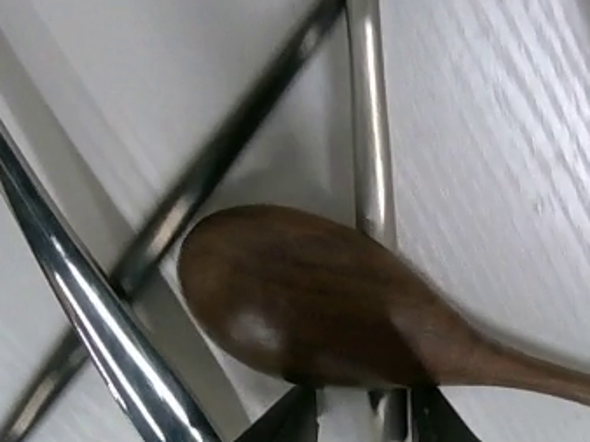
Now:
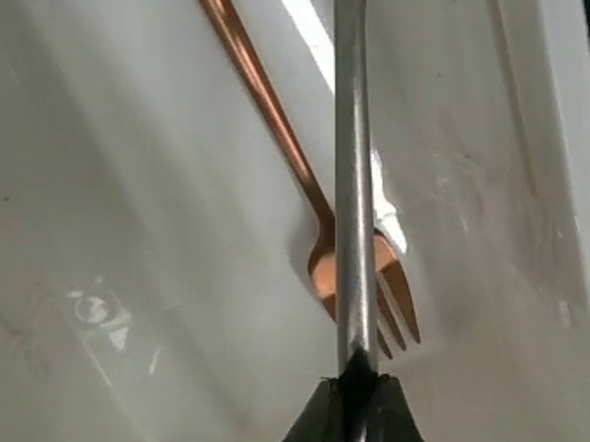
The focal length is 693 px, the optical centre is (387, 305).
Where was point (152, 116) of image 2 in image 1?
out of view
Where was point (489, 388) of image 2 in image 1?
out of view
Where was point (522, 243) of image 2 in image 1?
out of view
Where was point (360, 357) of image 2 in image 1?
moved
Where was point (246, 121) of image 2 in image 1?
out of view
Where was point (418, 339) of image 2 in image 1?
out of view
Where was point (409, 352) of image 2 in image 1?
out of view
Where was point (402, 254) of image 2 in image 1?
out of view
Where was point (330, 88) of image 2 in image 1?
out of view
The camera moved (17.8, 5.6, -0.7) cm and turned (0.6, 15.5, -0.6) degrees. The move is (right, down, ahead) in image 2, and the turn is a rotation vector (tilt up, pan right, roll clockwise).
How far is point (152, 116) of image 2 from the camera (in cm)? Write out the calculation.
Match in image 1: out of view, so can't triangulate
Depth by eye ≈ 19.1 cm
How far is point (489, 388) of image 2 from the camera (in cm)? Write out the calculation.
Match in image 1: out of view, so can't triangulate
Depth by eye ≈ 22.7 cm
